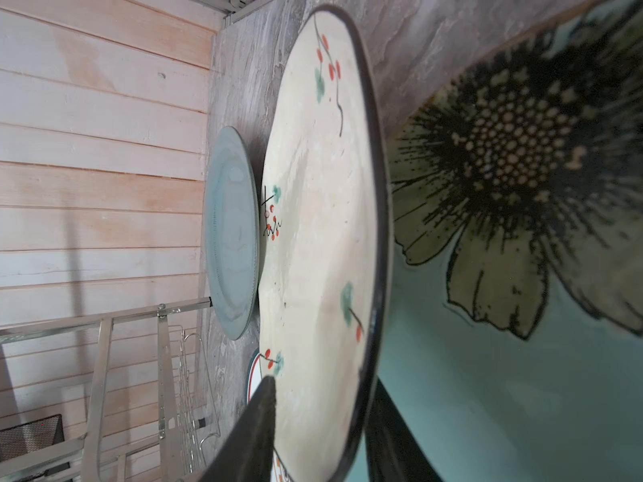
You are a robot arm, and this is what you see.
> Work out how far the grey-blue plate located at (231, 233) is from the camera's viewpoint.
33.5 cm
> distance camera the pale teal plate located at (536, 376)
7.9 cm
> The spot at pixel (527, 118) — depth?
7.2 cm
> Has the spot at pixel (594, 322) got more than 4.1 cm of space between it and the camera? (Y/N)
Y
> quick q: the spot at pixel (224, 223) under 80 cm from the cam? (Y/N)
Y
